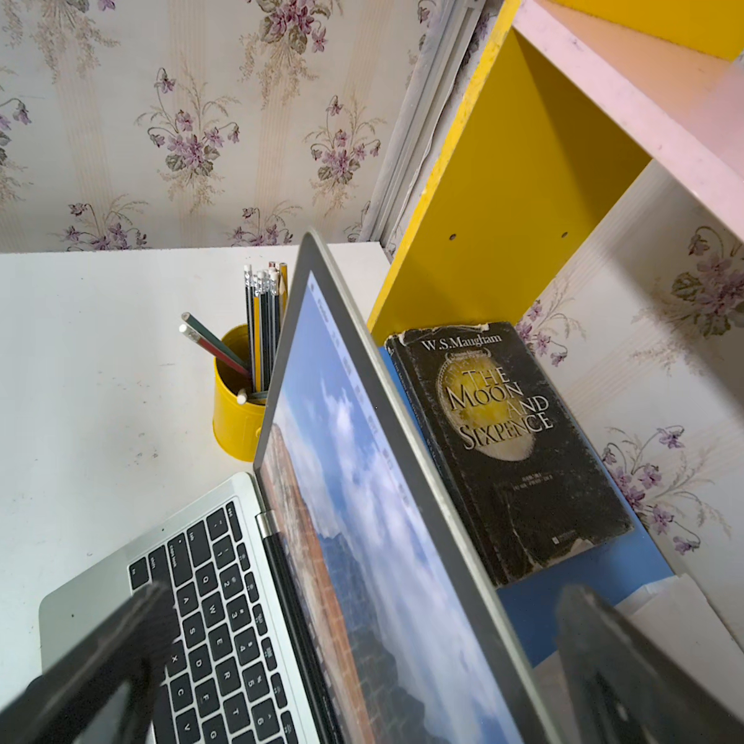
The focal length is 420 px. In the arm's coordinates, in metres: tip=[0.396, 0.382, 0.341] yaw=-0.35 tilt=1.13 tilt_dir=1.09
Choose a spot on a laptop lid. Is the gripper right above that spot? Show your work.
Laptop lid: at (424, 664)
Spot straight below the gripper: (263, 668)
Gap right in the image: about 0.039 m
Gap up in the image: about -0.006 m
Image right, in the arm's axes = (cos(yaw), sin(yaw)) = (cos(-0.35), sin(-0.35)) = (0.939, -0.343)
Image up, in the arm's axes = (-sin(yaw), cos(yaw)) = (0.343, 0.939)
Move = gap right * image right + gap up * image up = 0.039 * (0.939, -0.343) + (-0.006) * (0.343, 0.939) = (0.035, -0.019) m
New position = tip + move = (0.396, 0.382) + (0.035, -0.019) = (0.431, 0.363) m
Length of the move = sqrt(0.035^2 + (-0.019)^2) = 0.040 m
Lined up (within 0.02 m)? 0.040 >= 0.02, so no
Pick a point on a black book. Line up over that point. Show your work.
Black book: at (535, 497)
Spot straight below the gripper: (263, 668)
Gap right in the image: about 0.205 m
Gap up in the image: about 0.114 m
Image right, in the arm's axes = (cos(yaw), sin(yaw)) = (cos(-0.35), sin(-0.35)) = (0.939, -0.343)
Image up, in the arm's axes = (-sin(yaw), cos(yaw)) = (0.343, 0.939)
Move = gap right * image right + gap up * image up = 0.205 * (0.939, -0.343) + 0.114 * (0.343, 0.939) = (0.232, 0.037) m
New position = tip + move = (0.396, 0.382) + (0.232, 0.037) = (0.628, 0.419) m
Length of the move = sqrt(0.232^2 + 0.037^2) = 0.235 m
Lined up before moving (within 0.02 m)? 0.235 >= 0.02, so no
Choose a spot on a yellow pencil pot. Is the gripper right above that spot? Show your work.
Yellow pencil pot: at (238, 420)
Spot straight below the gripper: (263, 668)
Gap right in the image: about -0.045 m
Gap up in the image: about 0.187 m
Image right, in the arm's axes = (cos(yaw), sin(yaw)) = (cos(-0.35), sin(-0.35)) = (0.939, -0.343)
Image up, in the arm's axes = (-sin(yaw), cos(yaw)) = (0.343, 0.939)
Move = gap right * image right + gap up * image up = -0.045 * (0.939, -0.343) + 0.187 * (0.343, 0.939) = (0.022, 0.191) m
New position = tip + move = (0.396, 0.382) + (0.022, 0.191) = (0.418, 0.573) m
Length of the move = sqrt(0.022^2 + 0.191^2) = 0.192 m
Lined up (within 0.02 m)? 0.192 >= 0.02, so no
